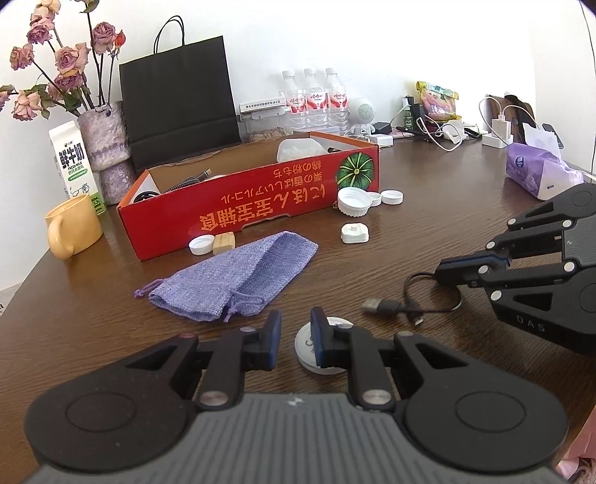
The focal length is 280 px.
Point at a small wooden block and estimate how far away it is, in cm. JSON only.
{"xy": [222, 242], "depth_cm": 28.1}
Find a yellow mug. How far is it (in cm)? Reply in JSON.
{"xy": [73, 224], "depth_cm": 33.3}
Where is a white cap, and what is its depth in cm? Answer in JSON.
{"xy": [199, 246], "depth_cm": 28.8}
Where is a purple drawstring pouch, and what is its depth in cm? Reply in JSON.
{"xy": [241, 279], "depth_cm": 20.0}
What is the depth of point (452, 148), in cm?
62.1
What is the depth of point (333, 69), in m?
0.652
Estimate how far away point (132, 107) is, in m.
0.484
